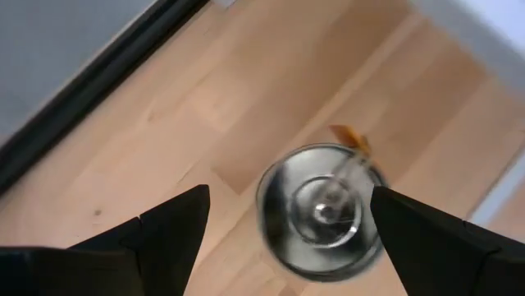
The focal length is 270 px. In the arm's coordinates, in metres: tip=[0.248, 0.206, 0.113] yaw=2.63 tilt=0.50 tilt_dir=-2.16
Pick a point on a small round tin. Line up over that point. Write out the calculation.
Small round tin: at (323, 243)
Spot straight below the gripper: (271, 194)
Gap right in the image: about 0.046 m
Gap up in the image: about -0.044 m
Image right, in the arm's axes = (cos(yaw), sin(yaw)) = (cos(2.63), sin(2.63)) = (-0.872, 0.490)
Image up, in the arm's axes = (-sin(yaw), cos(yaw)) = (-0.490, -0.872)
Move = gap right * image right + gap up * image up = 0.046 * (-0.872, 0.490) + (-0.044) * (-0.490, -0.872) = (-0.019, 0.061) m
Goal = tip + move = (0.248, 0.206) + (-0.019, 0.061) = (0.229, 0.267) m
Length of the move = sqrt((-0.019)^2 + 0.061^2) = 0.064 m
Already lined up (within 0.02 m)? 0.064 >= 0.02, so no
